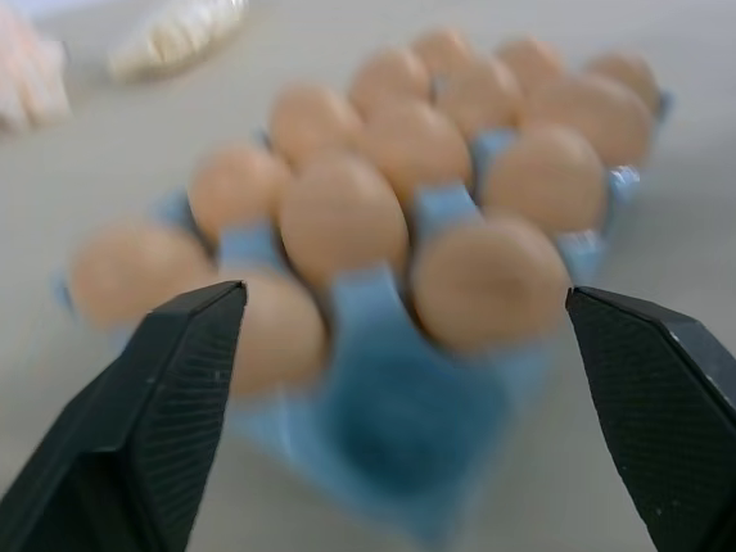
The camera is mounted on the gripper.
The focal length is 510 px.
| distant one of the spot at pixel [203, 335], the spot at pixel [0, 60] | the spot at pixel [0, 60] |
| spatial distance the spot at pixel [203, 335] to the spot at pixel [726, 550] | 7.6 centimeters |
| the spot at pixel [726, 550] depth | 6.2 centimeters |
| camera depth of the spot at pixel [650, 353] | 7.3 centimeters |
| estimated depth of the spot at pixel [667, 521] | 7.1 centimeters |
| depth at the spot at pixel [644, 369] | 7.5 centimeters |
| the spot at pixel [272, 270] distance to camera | 14.2 centimeters |
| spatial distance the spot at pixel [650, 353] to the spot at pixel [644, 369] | 0.3 centimeters |
